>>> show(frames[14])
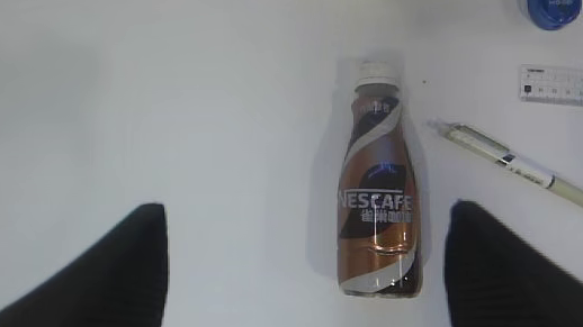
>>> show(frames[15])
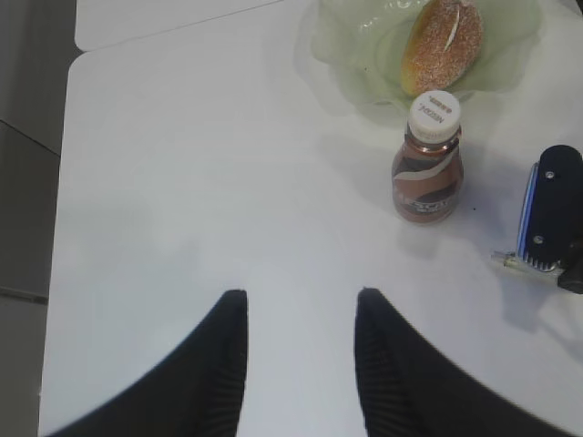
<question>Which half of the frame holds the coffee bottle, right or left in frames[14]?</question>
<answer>Right.</answer>
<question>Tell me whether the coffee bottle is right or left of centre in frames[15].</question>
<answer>Right.</answer>
